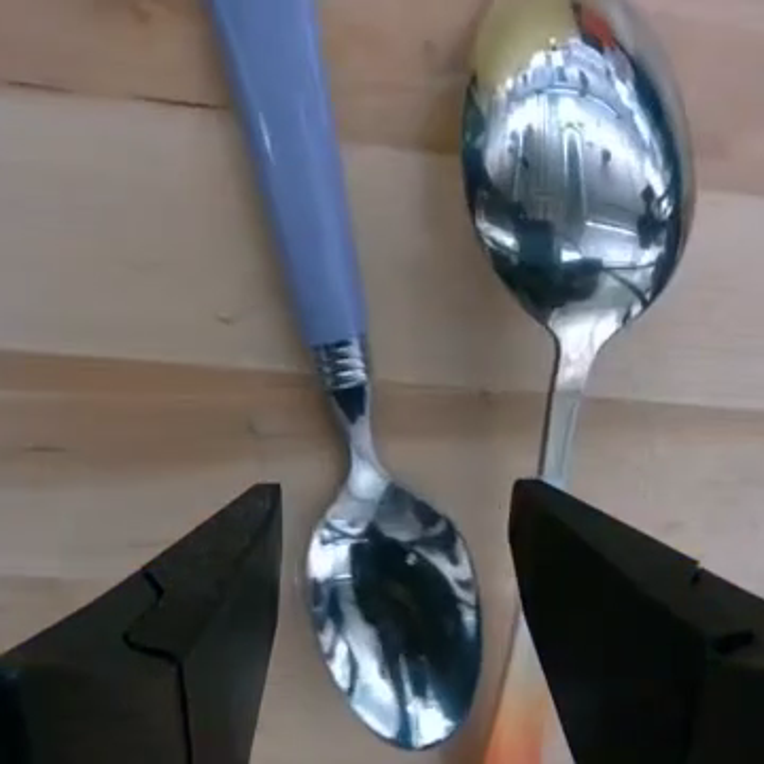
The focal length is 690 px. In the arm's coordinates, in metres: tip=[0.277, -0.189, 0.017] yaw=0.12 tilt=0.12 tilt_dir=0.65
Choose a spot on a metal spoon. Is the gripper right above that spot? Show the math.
Metal spoon: at (578, 170)
Spot straight below the gripper: (374, 447)
Gap right in the image: about 0.031 m
Gap up in the image: about 0.052 m
Image right, in the arm's axes = (cos(yaw), sin(yaw)) = (cos(0.12), sin(0.12)) = (0.993, 0.120)
Image up, in the arm's axes = (-sin(yaw), cos(yaw)) = (-0.120, 0.993)
Move = gap right * image right + gap up * image up = 0.031 * (0.993, 0.120) + 0.052 * (-0.120, 0.993) = (0.025, 0.055) m
Target = tip + move = (0.277, -0.189) + (0.025, 0.055) = (0.302, -0.134) m
Distance to move = sqrt(0.025^2 + 0.055^2) = 0.060 m
Lined up (within 0.02 m)? 0.060 >= 0.02, so no
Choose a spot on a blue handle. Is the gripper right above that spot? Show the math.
Blue handle: at (310, 194)
Spot straight below the gripper: (374, 447)
Gap right in the image: about -0.012 m
Gap up in the image: about 0.048 m
Image right, in the arm's axes = (cos(yaw), sin(yaw)) = (cos(0.12), sin(0.12)) = (0.993, 0.120)
Image up, in the arm's axes = (-sin(yaw), cos(yaw)) = (-0.120, 0.993)
Move = gap right * image right + gap up * image up = -0.012 * (0.993, 0.120) + 0.048 * (-0.120, 0.993) = (-0.018, 0.046) m
Target = tip + move = (0.277, -0.189) + (-0.018, 0.046) = (0.259, -0.143) m
Distance to move = sqrt((-0.018)^2 + 0.046^2) = 0.049 m
Lined up (within 0.02 m)? 0.049 >= 0.02, so no
